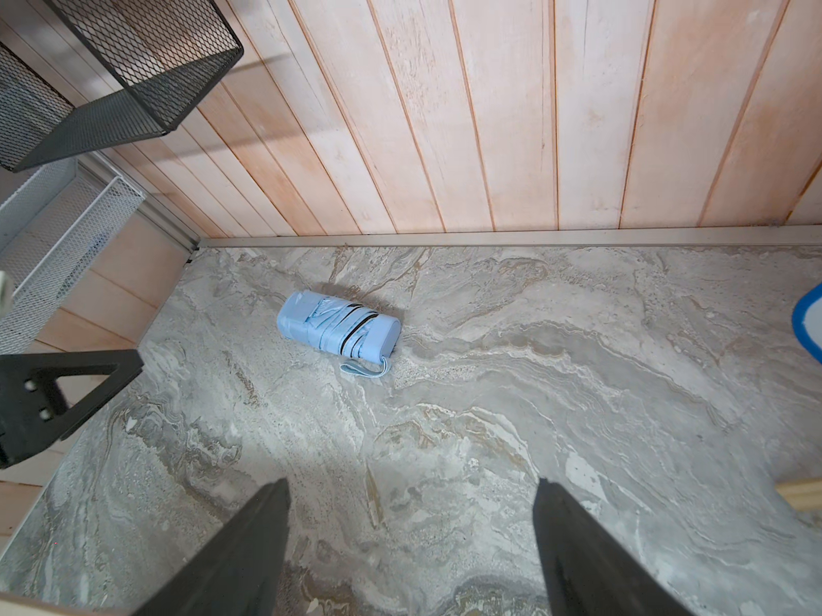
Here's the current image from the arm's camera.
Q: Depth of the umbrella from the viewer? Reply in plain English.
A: The camera is 40.5 centimetres from the umbrella.
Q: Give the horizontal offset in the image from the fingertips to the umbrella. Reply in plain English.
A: Close to 9.2 centimetres left.
